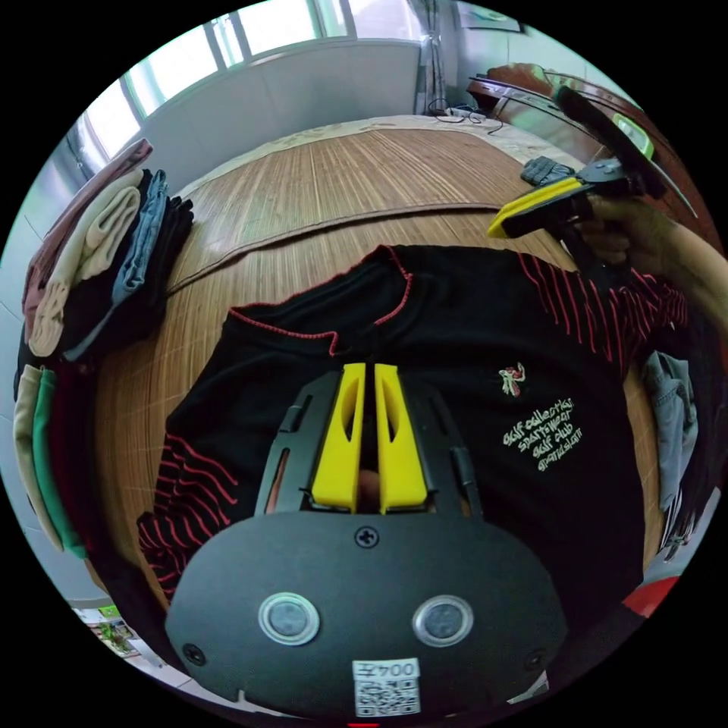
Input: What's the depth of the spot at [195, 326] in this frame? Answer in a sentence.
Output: In camera coordinates, the spot at [195, 326] has a depth of 23.0 centimetres.
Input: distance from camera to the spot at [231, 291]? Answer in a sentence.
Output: The range from the camera to the spot at [231, 291] is 23.8 centimetres.
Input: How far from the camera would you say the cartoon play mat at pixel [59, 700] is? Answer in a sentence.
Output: I can't find the cartoon play mat in this picture.
